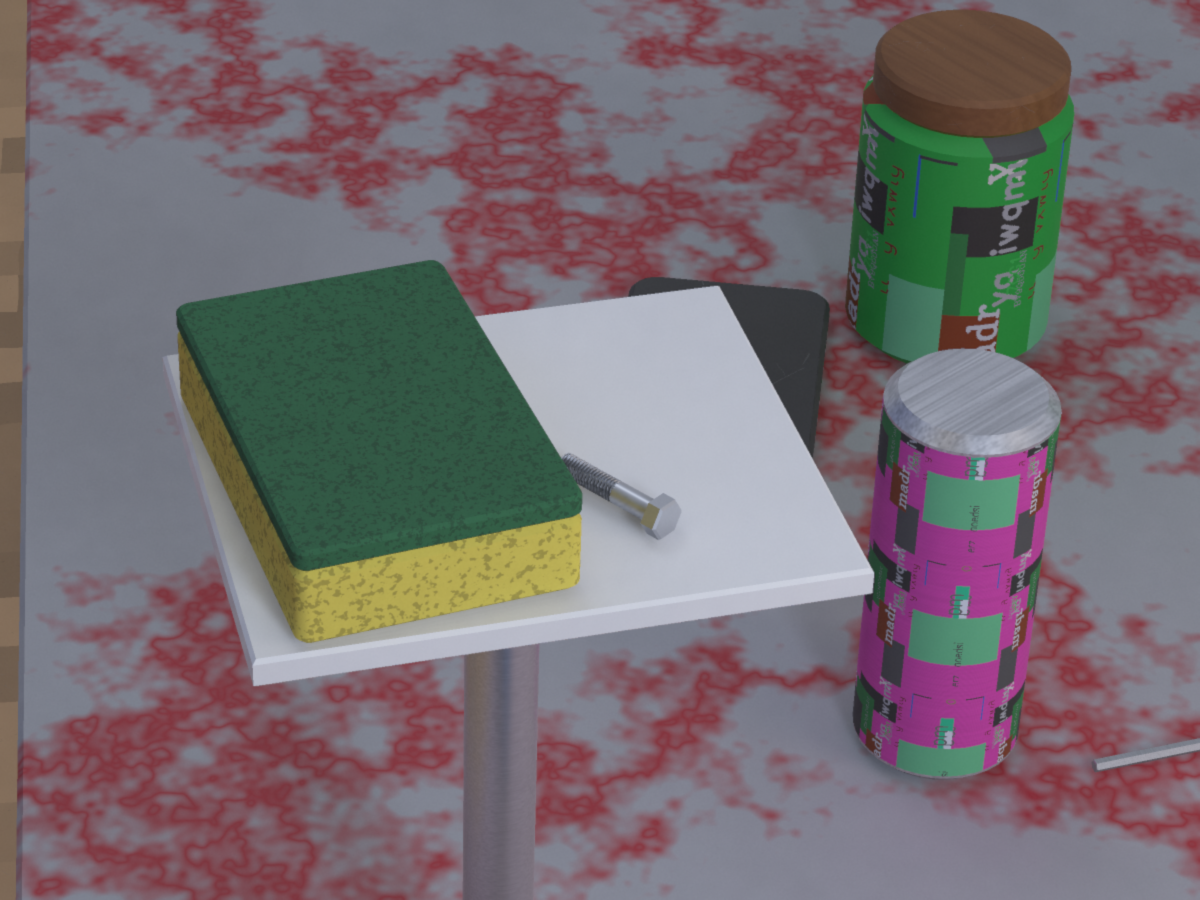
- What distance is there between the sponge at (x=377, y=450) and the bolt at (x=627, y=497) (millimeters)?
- 64 millimeters
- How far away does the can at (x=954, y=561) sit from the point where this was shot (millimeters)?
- 1004 millimeters
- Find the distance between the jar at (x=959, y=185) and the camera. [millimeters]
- 1189 millimeters
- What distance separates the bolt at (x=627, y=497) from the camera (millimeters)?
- 804 millimeters
